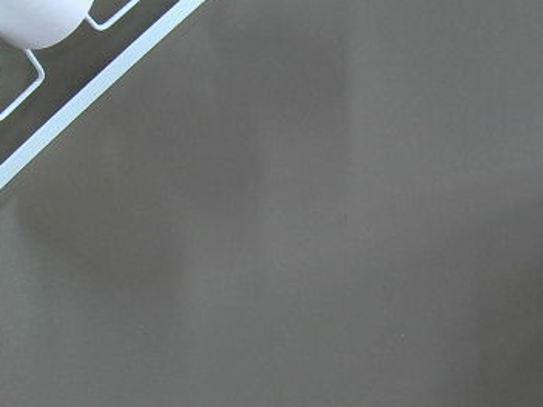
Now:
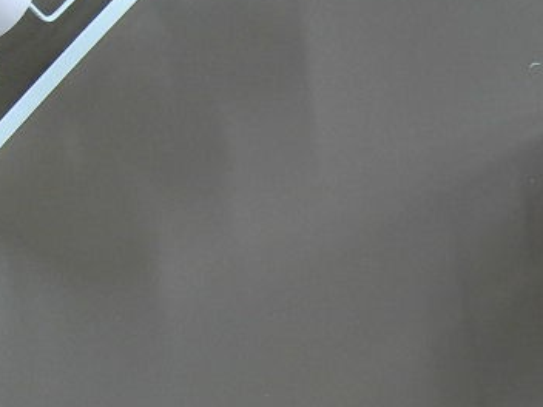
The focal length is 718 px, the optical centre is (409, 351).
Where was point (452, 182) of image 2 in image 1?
[480, 221]
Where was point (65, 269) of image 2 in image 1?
[94, 272]
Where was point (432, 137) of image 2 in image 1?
[464, 175]
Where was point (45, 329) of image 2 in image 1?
[69, 330]
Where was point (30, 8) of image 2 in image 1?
[85, 19]
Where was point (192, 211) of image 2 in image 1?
[222, 227]
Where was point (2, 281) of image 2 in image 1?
[31, 279]
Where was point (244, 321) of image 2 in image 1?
[263, 340]
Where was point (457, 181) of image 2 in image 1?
[485, 220]
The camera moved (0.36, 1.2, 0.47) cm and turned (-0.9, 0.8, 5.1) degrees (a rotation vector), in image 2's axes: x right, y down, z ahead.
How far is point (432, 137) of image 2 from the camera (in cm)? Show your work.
Same point in image 1: (464, 175)
Lens distortion: small
With the camera's turn undone = (464, 175) rotated by (0.9, -0.8, -5.1) degrees = (438, 159)
Disparity in y = 159 − 137 = 22 px
Pixels from centre = 159 − 351 = -192 px
Depth = (focal length × move down − pixels from centre × move ahead) / disparity = (718 × 1.2 − (-192) × 0.47) / 22 = (861.6 − (-90.24)) / 22 = 951.84 / 22 = 43.3 cm
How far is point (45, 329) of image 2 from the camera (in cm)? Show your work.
Same point in image 1: (69, 330)
Lens distortion: small
With the camera's turn undone = (69, 330) rotated by (0.9, -0.8, -5.1) degrees = (56, 350)
Disparity in y = 350 − 329 = 21 px
Pixels from centre = 350 − 351 = -1 px
Depth = (focal length × move down − pixels from centre × move ahead) / disparity = (718 × 1.2 − (-1) × 0.47) / 21 = (861.6 − (-0.47)) / 21 = 862.07 / 21 = 41.1 cm
